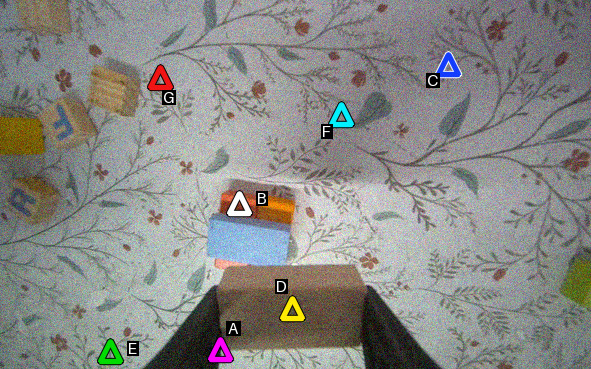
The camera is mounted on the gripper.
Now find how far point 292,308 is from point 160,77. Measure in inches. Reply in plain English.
Looks like 7.5 inches.
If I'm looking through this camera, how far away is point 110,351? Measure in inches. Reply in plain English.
Somewhere near 8.5 inches.
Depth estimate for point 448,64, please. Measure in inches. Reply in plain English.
Close to 6.0 inches.
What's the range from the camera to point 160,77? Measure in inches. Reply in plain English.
That's 6.7 inches.
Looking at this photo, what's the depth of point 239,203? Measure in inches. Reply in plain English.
About 6.5 inches from the camera.
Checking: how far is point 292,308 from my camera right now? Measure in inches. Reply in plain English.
Point 292,308 sits about 3.3 inches away.
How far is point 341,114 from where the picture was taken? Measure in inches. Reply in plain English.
The camera is 6.4 inches from point 341,114.
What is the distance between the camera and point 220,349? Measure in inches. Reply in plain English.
The depth is 2.7 inches.
